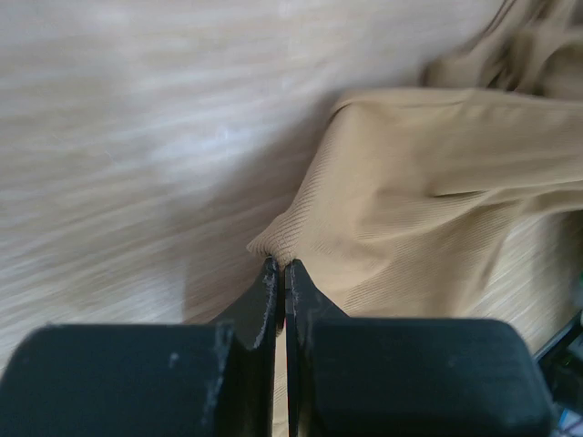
* **camera depth of point (166, 245) (m):** 0.17
* **point (261, 414) camera range (m):** 0.06
* **distance from camera to point (46, 208) (m):** 0.15
* **point (514, 16) observed depth (m):** 0.27
* **point (414, 122) camera range (m):** 0.21
